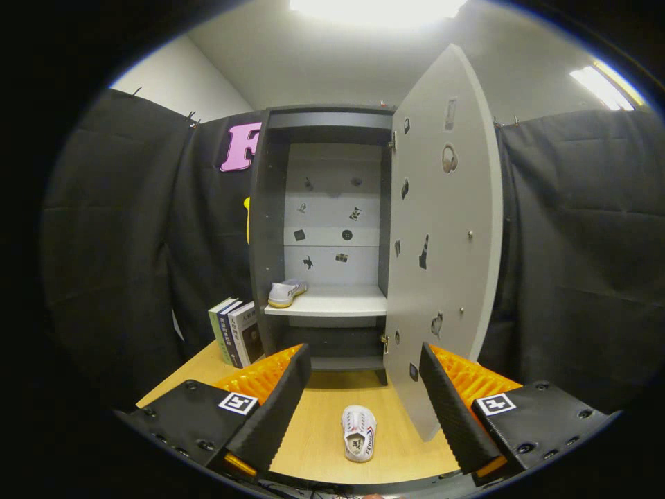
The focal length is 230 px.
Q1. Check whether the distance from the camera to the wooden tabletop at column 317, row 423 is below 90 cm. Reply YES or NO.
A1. YES.

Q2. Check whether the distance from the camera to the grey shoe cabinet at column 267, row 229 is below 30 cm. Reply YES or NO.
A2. NO.

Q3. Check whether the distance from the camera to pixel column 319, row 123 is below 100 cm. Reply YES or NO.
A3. YES.

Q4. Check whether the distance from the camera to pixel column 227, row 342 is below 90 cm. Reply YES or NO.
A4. YES.

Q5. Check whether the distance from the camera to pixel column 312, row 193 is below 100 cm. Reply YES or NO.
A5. YES.

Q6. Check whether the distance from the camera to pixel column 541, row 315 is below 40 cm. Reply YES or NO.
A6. NO.

